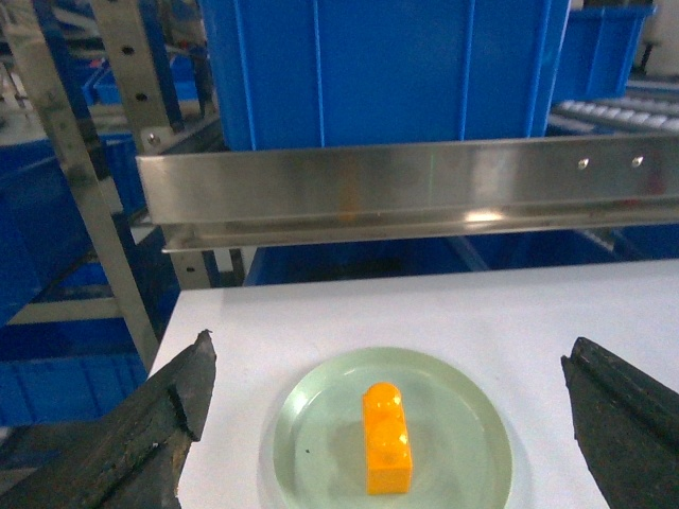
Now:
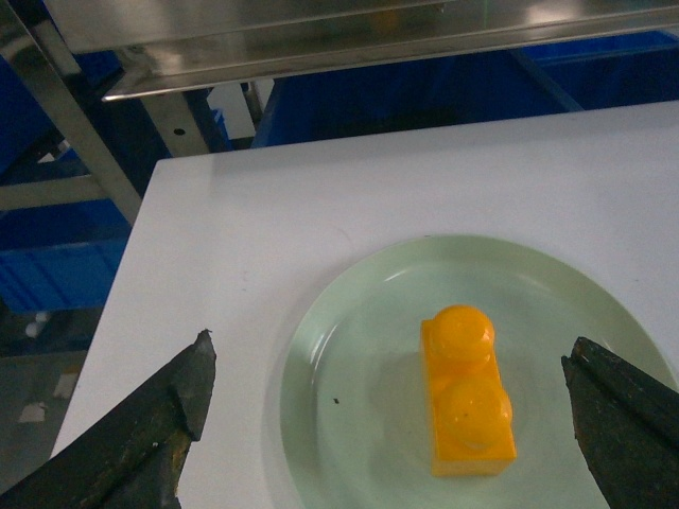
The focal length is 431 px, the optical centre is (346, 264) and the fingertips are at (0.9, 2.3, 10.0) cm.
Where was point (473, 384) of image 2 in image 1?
[388, 424]
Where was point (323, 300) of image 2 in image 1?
[301, 386]
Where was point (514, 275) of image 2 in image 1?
[422, 373]
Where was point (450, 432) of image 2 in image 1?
[375, 452]
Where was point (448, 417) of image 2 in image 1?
[374, 442]
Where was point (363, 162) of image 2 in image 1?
[328, 299]
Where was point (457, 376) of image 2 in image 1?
[380, 421]
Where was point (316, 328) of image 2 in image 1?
[296, 404]
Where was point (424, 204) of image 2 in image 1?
[368, 328]
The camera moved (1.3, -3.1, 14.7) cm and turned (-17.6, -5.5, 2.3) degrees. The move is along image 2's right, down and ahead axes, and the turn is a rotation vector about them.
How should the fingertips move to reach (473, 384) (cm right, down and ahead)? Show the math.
Same point in image 1: (388, 424)
Lens distortion: small
With the camera's turn undone = (388, 424) rotated by (17.6, 5.5, -2.3) degrees = (430, 283)
Disparity in y = 283 - 384 = -101 px
Pixels from centre = 283 - 264 = 19 px
Depth = (focal length * move down - pixels from centre * move ahead) / disparity = (431 * (-3.1) - 19 * 14.7) / (-101) = (-1336.1 - 279.3) / (-101) = -1615.4 / (-101) = 16.0 cm
Right of the camera = (x - centre x) * depth / focal length = (473 - 346) * 16.0 / 431 = 4.7 cm
Down from the camera = (y - centre y) * depth / focal length = (384 - 264) * 16.0 / 431 = 4.5 cm
From the fingertips = (right, down, depth) - fingertips = (4.7, 4.5, 16.0) - (0.9, 2.3, 10.0) = (3.8, 2.2, 6.0) cm
Between the fingers? no
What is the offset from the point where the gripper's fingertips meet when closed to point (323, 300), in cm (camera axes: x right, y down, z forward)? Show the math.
Same point in image 1: (301, 386)
Lens distortion: small
With the camera's turn undone = (301, 386) rotated by (17.6, 5.5, -2.3) degrees = (346, 251)
Disparity in y = 251 - 300 = -49 px
Pixels from centre = 251 - 264 = -13 px
Depth = (focal length * move down - pixels from centre * move ahead) / disparity = (431 * (-3.1) - (-13) * 14.7) / (-49) = (-1336.1 - (-191.1)) / (-49) = -1145 / (-49) = 23.4 cm
Right of the camera = (x - centre x) * depth / focal length = (323 - 346) * 23.4 / 431 = -1.2 cm
Down from the camera = (y - centre y) * depth / focal length = (300 - 264) * 23.4 / 431 = 2.0 cm
From the fingertips = (right, down, depth) - fingertips = (-1.2, 2.0, 23.4) - (0.9, 2.3, 10.0) = (-2.1, -0.3, 13.4) cm
Between the fingers? no
